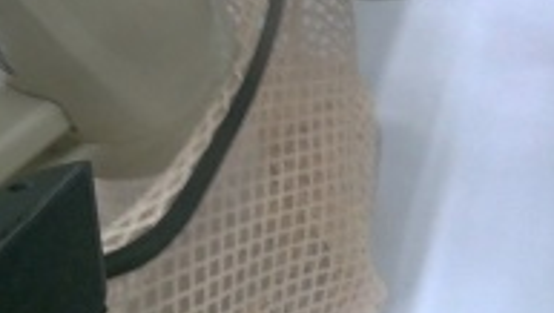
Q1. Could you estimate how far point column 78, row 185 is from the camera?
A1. 85 millimeters

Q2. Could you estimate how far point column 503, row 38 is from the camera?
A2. 335 millimeters

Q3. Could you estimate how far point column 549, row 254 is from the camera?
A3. 263 millimeters

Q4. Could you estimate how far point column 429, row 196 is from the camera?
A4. 286 millimeters

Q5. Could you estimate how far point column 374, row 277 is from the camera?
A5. 263 millimeters

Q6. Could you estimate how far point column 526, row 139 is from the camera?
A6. 297 millimeters

